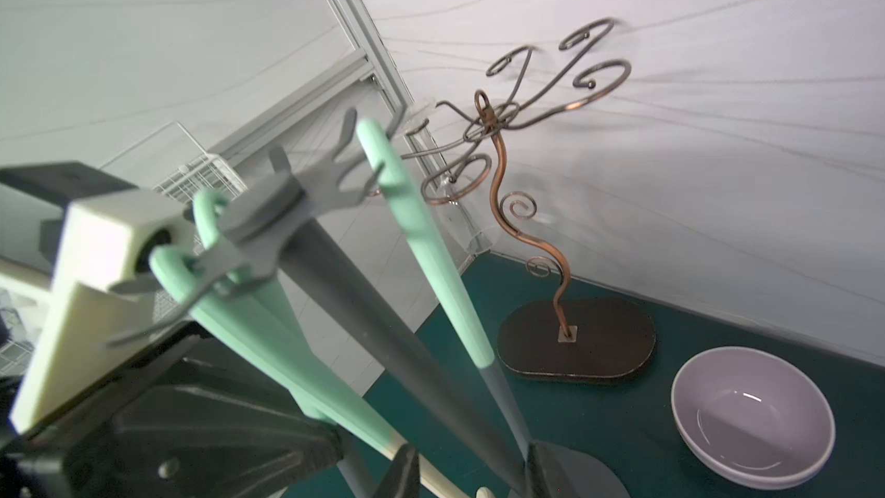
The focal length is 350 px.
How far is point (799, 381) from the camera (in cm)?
32.9
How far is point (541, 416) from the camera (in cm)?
45.4
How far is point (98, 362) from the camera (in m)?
0.14
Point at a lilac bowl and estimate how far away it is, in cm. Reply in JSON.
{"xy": [752, 411], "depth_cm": 35.0}
